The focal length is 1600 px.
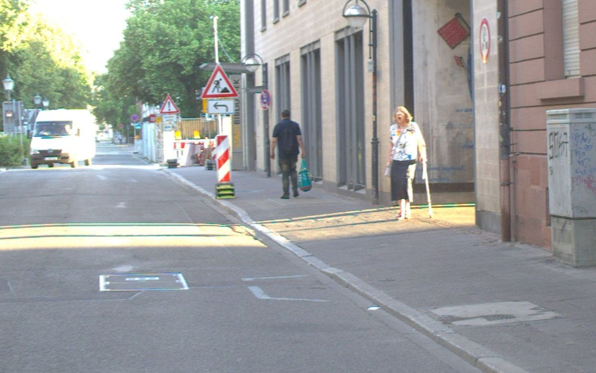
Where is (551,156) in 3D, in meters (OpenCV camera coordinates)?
(2.86, -0.34, 18.06)

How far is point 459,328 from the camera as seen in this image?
12094 millimetres

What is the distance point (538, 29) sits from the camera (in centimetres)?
1850

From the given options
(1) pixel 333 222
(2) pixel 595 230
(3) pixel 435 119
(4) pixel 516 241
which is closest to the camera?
(2) pixel 595 230

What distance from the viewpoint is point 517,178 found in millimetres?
19078

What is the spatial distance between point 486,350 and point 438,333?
1.14 meters

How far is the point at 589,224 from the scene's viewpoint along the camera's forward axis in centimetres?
1571

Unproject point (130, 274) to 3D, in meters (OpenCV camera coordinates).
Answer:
(-1.80, 0.93, 17.19)

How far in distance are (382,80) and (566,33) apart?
469 inches

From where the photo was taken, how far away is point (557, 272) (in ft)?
51.0

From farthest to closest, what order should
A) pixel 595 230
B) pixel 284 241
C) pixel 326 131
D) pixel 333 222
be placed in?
pixel 326 131 > pixel 333 222 > pixel 284 241 > pixel 595 230

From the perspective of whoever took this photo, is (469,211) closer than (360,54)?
Yes

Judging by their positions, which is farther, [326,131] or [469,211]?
[326,131]

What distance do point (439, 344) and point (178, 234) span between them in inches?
487

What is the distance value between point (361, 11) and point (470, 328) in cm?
1666

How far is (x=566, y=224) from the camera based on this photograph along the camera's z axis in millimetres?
16298

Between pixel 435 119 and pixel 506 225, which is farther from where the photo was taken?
pixel 435 119

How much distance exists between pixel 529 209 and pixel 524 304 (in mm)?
5803

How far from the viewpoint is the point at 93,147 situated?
224 feet

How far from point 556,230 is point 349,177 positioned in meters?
16.6

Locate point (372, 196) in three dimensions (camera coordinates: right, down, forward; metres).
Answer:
(1.45, 0.19, 31.02)

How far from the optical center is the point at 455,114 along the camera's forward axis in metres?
27.7

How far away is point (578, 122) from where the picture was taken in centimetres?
1561
